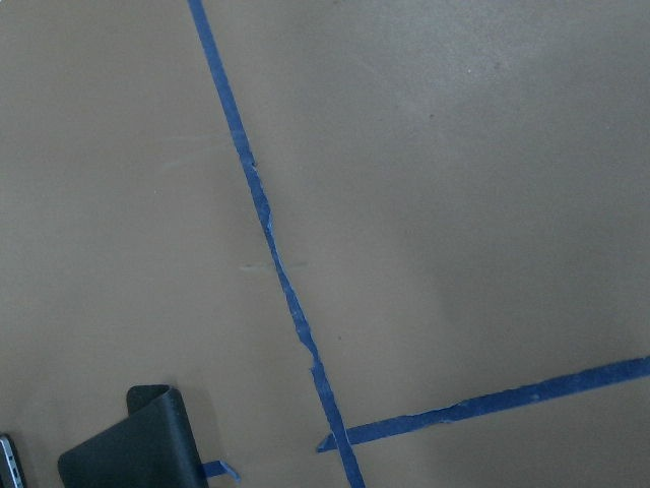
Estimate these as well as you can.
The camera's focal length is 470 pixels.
Question: Report the depth value at the point at 244,325. In inches, please. Answer in a sentence.
Answer: The camera's distance to the point at 244,325 comes out to 12.2in.

Question: How far away does the point at 66,463 sit from the point where this was shot in inches? Answer in a sentence.
Answer: Judging by eye, the point at 66,463 is 14.6in from the camera.

Question: The point at 129,206 is how far from the camera in inches? Answer in a sentence.
Answer: The distance between the lens and the point at 129,206 is 13.6in.

Question: Depth reading at the point at 121,149 in inches? Answer in a sentence.
Answer: The point at 121,149 has a depth from the camera of 13.6in.

Question: how far the point at 129,206 from the point at 527,217
In inches, please. Answer in a sentence.
Answer: The direct distance between the point at 129,206 and the point at 527,217 works out to 10.6in.

Question: How far into the scene is the point at 521,244, counting from the camera in inches? Answer in a sentence.
Answer: The point at 521,244 has a depth from the camera of 9.7in.

Question: What distance separates the point at 577,460 from the camera in inches? Answer in a sentence.
Answer: In camera coordinates, the point at 577,460 has a depth of 9.4in.

